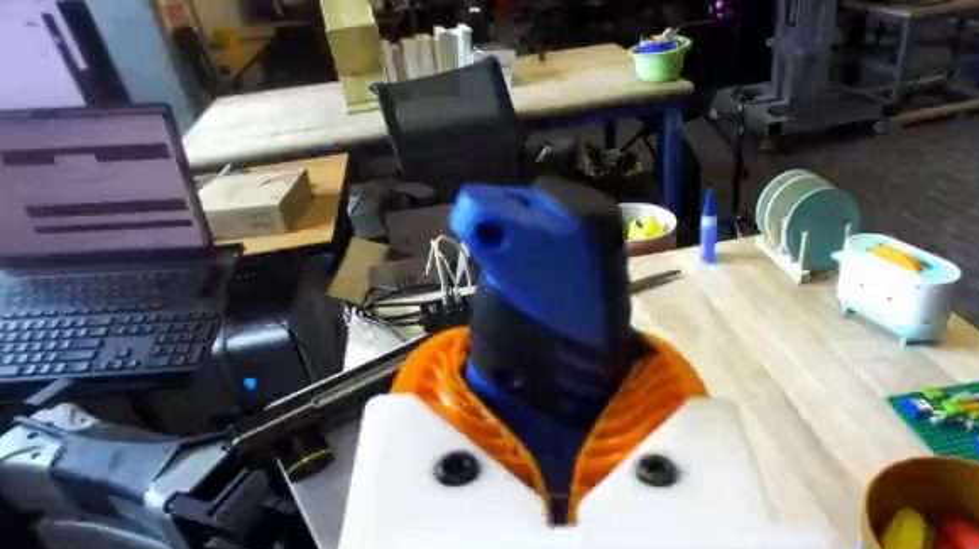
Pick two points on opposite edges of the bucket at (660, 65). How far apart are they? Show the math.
Real size ≈ 15.9 cm
Opposite edges: (635, 67), (683, 57)
Size in pixels = √((683 - 635)² + (67 - 57)²) = 49 px
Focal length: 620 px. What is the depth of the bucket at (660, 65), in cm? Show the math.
Depth = focal length · real size / size in pixels = 620 · 15.9 / 49 = 201.2 cm
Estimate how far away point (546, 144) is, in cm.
253.3
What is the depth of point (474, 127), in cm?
176.7
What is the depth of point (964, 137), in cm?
313.6
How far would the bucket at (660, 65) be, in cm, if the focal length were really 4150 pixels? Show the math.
Depth = focal length · real size / size in pixels = 4150 · 15.9 / 49 = 1346.6 cm
